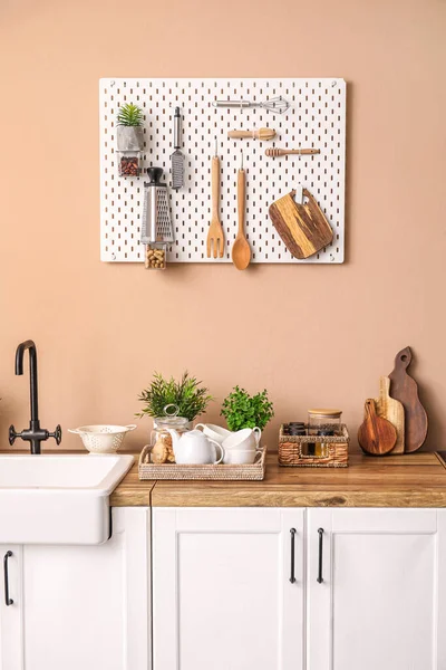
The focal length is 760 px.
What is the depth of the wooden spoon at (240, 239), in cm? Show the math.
Edges: (241, 151), (241, 270)
Actual size across the line of sight ~ 37.4 cm
Size in pixels = 270 - 151 = 119 px
Distance = focal length * actual size / size in pixels = 760 * 37.4 / 119 = 238.9 cm
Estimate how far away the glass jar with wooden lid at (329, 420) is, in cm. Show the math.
Edges: (321, 408), (321, 455)
Actual size across the line of sight ~ 13.8 cm
Size in pixels = 455 - 408 = 47 px
Distance = focal length * actual size / size in pixels = 760 * 13.8 / 47 = 223.1 cm
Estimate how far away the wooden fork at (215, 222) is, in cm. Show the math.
Edges: (215, 137), (215, 258)
Actual size across the line of sight ~ 37.9 cm
Size in pixels = 258 - 137 = 121 px
Distance = focal length * actual size / size in pixels = 760 * 37.9 / 121 = 238.0 cm
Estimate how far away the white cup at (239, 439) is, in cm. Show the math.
Edges: (222, 441), (260, 439)
Actual size across the line of sight ~ 10.4 cm
Size in pixels = sqrt((260 - 222)**2 + (441 - 439)**2) = 38 px
Distance = focal length * actual size / size in pixels = 760 * 10.4 / 38 = 208.0 cm
